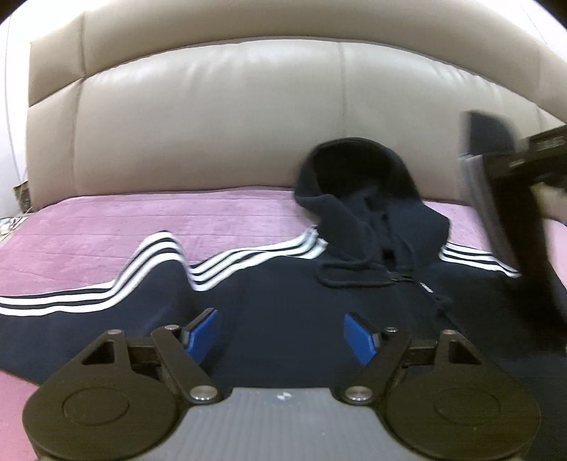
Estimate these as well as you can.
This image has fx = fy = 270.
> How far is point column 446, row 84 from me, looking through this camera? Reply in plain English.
The depth is 41 cm.
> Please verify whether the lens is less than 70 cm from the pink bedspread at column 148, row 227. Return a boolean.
True
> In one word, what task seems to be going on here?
Folding
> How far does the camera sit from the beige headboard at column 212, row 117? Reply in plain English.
Estimated at 45 cm.
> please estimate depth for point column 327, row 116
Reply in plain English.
Somewhere near 45 cm.
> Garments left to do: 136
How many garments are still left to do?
There are 136 garments left to do.
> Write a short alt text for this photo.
A robot gripper reaches over a dark striped-sleeve hoodie laid out on a bed.
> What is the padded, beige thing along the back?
A headboard
